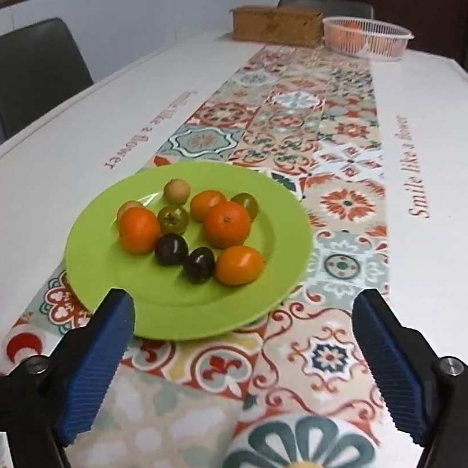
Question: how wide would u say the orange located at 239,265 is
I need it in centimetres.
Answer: 4

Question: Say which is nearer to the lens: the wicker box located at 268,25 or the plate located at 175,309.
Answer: plate

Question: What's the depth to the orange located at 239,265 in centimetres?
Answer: 26

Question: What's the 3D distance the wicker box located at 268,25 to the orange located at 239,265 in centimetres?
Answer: 86

